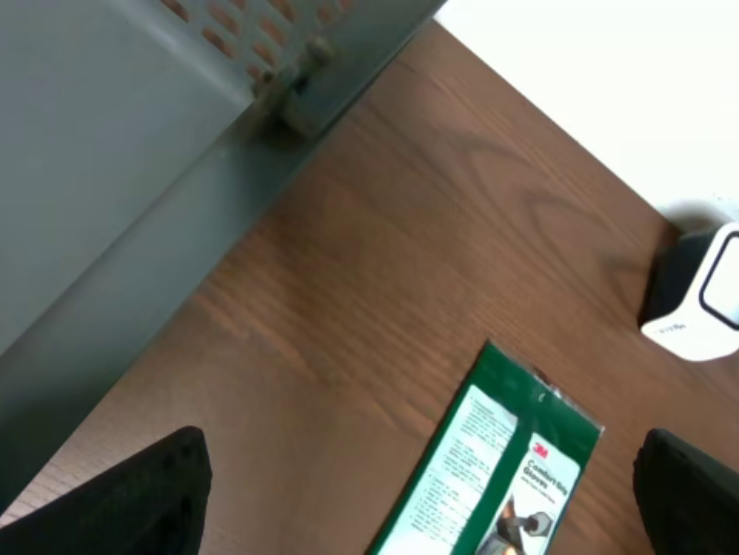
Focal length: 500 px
The remaining forward travel before the fingers are even with the green packet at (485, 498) is 0.207 m.
Measured left/right from the fingertips, the green packet sits 0.048 m to the right.
Looking through the wrist camera, the vertical separation between the gripper's forward line and the green packet is 0.257 m down.
